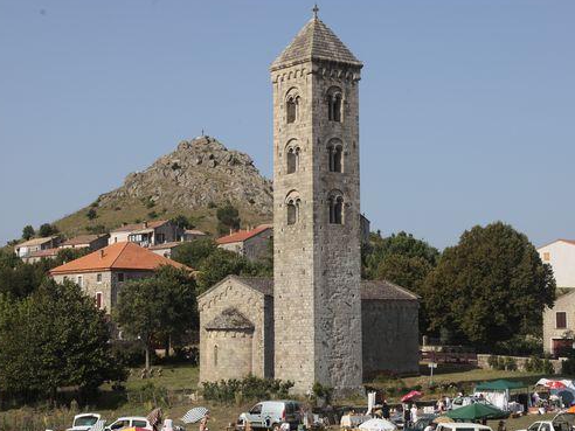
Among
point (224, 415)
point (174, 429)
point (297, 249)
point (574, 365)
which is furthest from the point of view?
point (574, 365)

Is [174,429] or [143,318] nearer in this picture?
[174,429]

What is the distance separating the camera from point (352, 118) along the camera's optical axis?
190 feet

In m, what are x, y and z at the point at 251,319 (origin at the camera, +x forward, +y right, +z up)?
(61.50, -2.24, -6.53)

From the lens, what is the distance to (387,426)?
3715 cm

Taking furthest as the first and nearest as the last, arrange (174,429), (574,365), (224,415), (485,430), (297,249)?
(574,365), (297,249), (224,415), (174,429), (485,430)

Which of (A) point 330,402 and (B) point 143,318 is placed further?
(B) point 143,318

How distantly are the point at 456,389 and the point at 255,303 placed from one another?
13.7 metres

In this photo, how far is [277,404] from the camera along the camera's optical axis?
4220 centimetres

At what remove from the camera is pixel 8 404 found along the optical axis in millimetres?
58218

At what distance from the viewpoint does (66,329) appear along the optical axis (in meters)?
56.5

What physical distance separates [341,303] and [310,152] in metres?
8.86

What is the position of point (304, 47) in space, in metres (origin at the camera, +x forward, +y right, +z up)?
(57.42, 0.99, 9.83)

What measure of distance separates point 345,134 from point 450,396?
1632 cm

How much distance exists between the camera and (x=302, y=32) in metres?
58.8

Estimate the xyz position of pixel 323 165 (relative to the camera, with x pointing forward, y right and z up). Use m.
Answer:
(56.77, 2.06, 2.91)

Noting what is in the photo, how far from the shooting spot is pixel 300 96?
5707 centimetres

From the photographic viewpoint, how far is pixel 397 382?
61.2 m

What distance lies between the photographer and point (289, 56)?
5785 centimetres

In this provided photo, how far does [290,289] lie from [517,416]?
16061mm

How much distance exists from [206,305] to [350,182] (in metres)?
13.8

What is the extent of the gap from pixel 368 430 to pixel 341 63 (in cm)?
2611

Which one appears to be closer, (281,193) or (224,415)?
(224,415)
